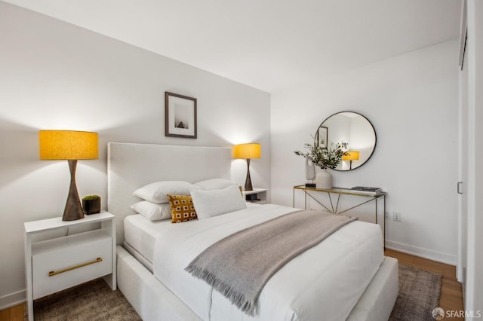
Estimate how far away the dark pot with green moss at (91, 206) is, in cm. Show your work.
Opposite edges: (91, 194), (91, 214)
Physical size: about 18.2 cm
Apparent size = 214 - 194 = 20 px
Focal length: about 230 px
Depth = focal length * physical size / apparent size = 230 * 18.2 / 20 = 209.3 cm
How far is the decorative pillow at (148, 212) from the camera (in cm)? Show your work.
Opposite edges: (131, 208), (171, 213)
Physical size: about 39.3 cm
Apparent size = sqrt((171 - 131)^2 + (213 - 208)^2) = 40 px
Depth = focal length * physical size / apparent size = 230 * 39.3 / 40 = 226.0 cm
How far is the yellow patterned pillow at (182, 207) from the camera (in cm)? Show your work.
Opposite edges: (167, 195), (197, 218)
Physical size: about 36.0 cm
Apparent size = sqrt((197 - 167)^2 + (218 - 195)^2) = 38 px
Depth = focal length * physical size / apparent size = 230 * 36.0 / 38 = 217.9 cm
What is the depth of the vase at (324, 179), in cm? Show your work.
Opposite edges: (324, 169), (324, 189)
Physical size: about 28.9 cm
Apparent size = 189 - 169 = 20 px
Depth = focal length * physical size / apparent size = 230 * 28.9 / 20 = 332.4 cm
